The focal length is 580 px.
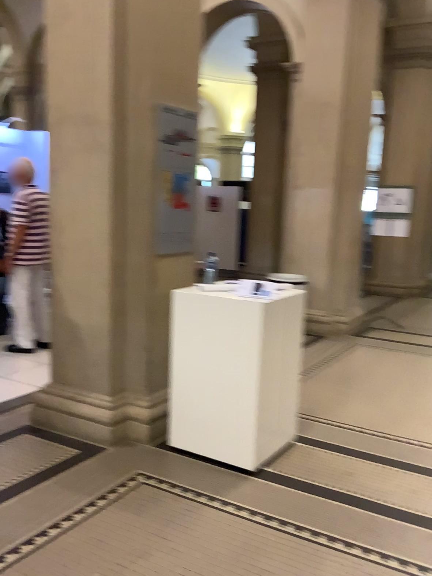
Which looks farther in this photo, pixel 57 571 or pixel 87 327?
pixel 87 327

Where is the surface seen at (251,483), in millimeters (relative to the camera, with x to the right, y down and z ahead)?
(196, 1075, 3163)

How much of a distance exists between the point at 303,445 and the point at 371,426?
65 cm

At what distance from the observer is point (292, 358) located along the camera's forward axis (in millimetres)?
3480

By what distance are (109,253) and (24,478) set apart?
1369 millimetres

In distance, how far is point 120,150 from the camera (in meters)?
3.51

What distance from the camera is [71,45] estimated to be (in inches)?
139

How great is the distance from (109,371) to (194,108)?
5.79 ft

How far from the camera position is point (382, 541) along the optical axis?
2644mm

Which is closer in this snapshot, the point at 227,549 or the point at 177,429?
the point at 227,549

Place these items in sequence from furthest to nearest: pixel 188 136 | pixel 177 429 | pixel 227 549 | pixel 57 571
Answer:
pixel 188 136, pixel 177 429, pixel 227 549, pixel 57 571

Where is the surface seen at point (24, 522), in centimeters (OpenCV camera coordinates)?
(-90, 110, 268)

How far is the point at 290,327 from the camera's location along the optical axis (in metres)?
3.39

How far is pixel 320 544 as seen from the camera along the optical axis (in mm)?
2607

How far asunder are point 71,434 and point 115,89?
2.14m

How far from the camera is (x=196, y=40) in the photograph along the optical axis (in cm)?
381

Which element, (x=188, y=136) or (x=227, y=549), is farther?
(x=188, y=136)

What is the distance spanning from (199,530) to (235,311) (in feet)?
3.75

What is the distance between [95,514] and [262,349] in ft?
3.92

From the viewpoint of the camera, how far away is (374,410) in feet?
14.4

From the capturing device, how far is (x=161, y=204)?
370 centimetres

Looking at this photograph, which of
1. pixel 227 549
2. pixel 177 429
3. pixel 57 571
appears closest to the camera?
pixel 57 571

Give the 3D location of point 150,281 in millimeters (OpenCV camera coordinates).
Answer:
(-410, -41, 3651)
